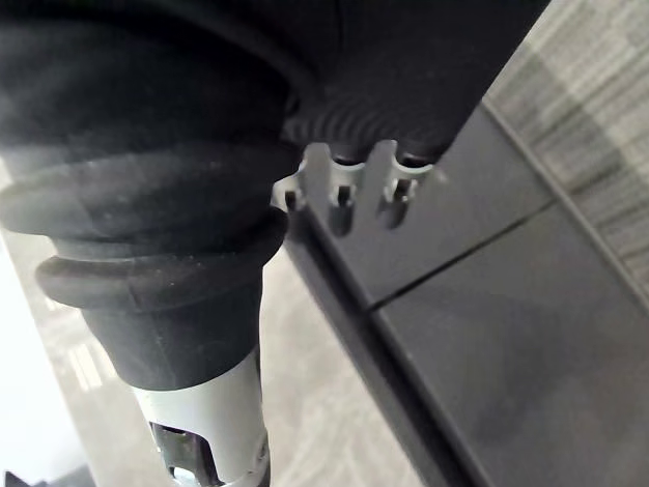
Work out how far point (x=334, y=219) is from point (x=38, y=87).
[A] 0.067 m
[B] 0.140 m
[B] 0.140 m
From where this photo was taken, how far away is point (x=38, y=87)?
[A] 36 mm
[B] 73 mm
[A] 36 mm
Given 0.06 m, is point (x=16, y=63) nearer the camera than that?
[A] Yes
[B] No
[A] Yes
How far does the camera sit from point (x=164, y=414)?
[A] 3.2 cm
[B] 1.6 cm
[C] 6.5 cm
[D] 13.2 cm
[C] 6.5 cm
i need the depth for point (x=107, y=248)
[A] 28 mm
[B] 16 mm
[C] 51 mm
[C] 51 mm
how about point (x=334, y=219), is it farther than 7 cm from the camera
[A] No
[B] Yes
[B] Yes
